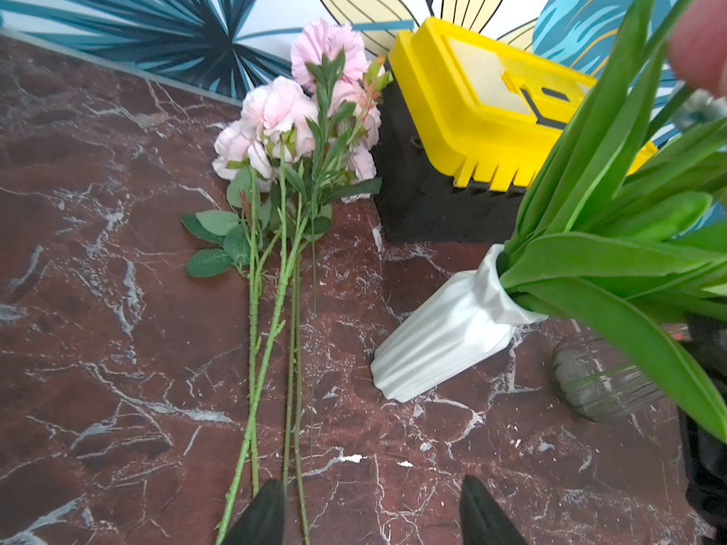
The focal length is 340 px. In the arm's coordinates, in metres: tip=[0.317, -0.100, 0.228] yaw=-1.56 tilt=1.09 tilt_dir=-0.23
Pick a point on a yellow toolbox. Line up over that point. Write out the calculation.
Yellow toolbox: pixel (481, 113)
Going straight down, the gripper lands at: (253, 513)
Gap right in the image ≈ 0.118 m
Gap up in the image ≈ 0.284 m
Image right, in the arm's axes = (cos(yaw), sin(yaw)) = (cos(-1.56), sin(-1.56)) = (0.011, -1.000)
Image up, in the arm's axes = (-sin(yaw), cos(yaw)) = (1.000, 0.011)
Move = gap right × image right + gap up × image up = 0.118 × (0.011, -1.000) + 0.284 × (1.000, 0.011) = (0.285, -0.115) m
Goal = tip + move = (0.317, -0.100) + (0.285, -0.115) = (0.602, -0.215) m
Length of the move = √(0.285² + (-0.115)²) = 0.307 m
Lined up already (within 0.02 m)? 0.307 ≥ 0.02, so no
